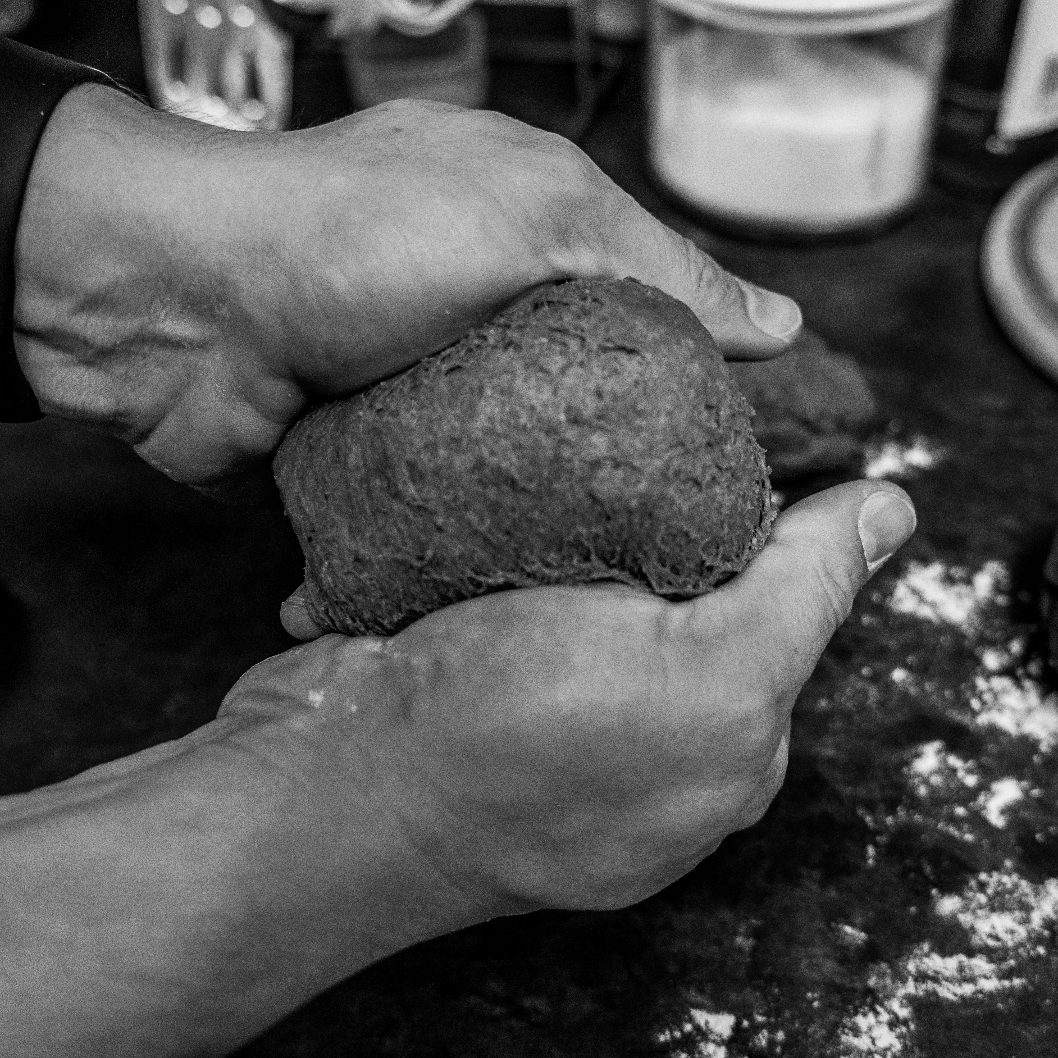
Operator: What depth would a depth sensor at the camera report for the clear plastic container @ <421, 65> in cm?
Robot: 90.2
